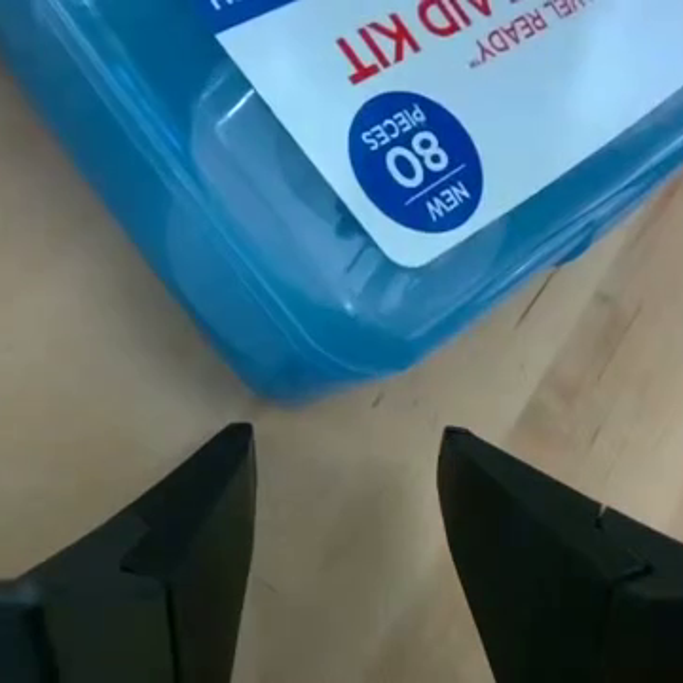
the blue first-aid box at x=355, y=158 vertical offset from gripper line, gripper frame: 5.1 cm up
